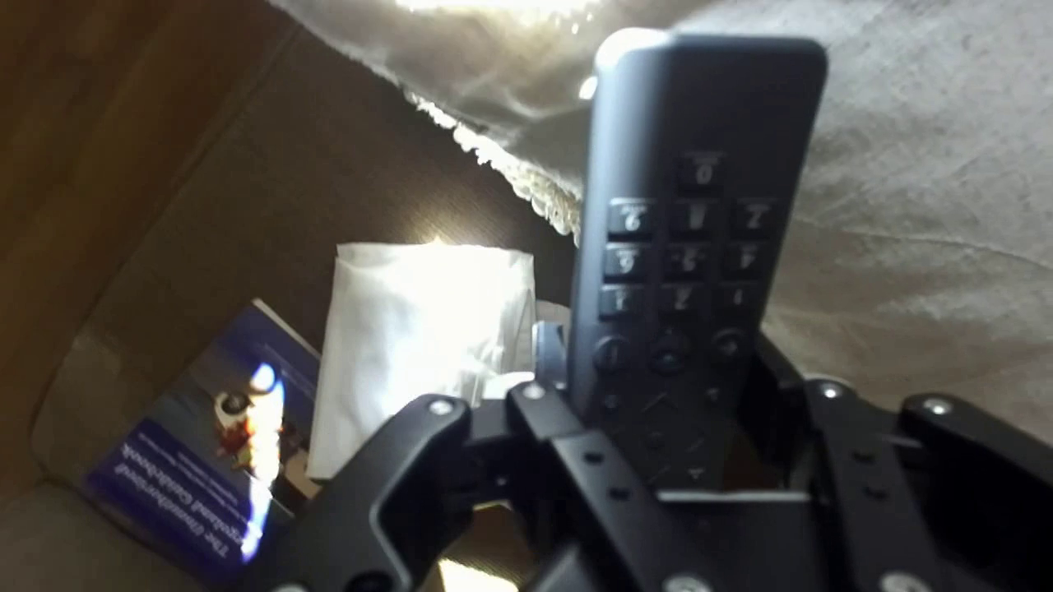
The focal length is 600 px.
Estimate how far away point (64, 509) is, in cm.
54.6
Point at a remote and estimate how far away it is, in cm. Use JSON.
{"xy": [707, 99], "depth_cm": 11.3}
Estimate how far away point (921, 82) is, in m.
0.176
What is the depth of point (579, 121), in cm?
23.0
